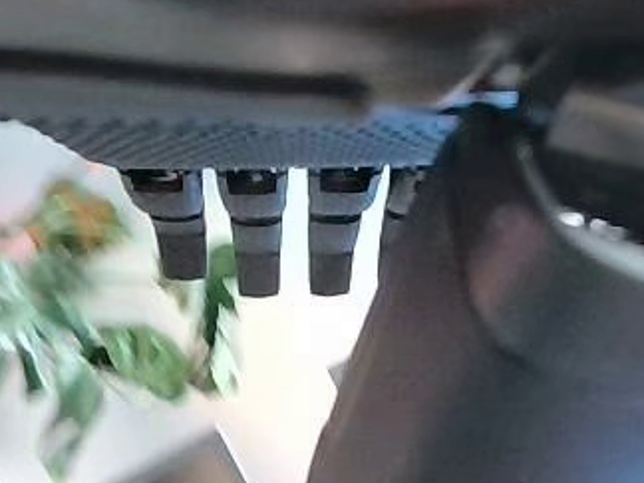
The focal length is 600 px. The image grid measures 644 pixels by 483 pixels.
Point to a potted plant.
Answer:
(18,269)

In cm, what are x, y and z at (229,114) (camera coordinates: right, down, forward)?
(-1.0, -1.3, 6.4)

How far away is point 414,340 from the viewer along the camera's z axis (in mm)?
60

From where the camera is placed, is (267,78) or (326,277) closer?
(267,78)

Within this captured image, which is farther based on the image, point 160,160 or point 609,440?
point 160,160

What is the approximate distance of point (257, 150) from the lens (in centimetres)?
9.5

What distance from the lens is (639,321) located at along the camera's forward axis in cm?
5.0

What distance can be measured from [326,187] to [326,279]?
0.049m

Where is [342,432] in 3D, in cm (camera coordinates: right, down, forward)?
(0.2, 2.3, 7.0)

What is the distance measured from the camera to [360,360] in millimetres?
69

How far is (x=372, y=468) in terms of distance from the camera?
6.4cm

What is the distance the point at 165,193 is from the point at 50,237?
787 millimetres

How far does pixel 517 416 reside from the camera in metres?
0.054

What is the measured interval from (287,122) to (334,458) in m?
0.040

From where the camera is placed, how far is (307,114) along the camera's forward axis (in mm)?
63

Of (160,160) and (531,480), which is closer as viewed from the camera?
(531,480)

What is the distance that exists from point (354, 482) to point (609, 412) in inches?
1.14

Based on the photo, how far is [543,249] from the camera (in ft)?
0.168
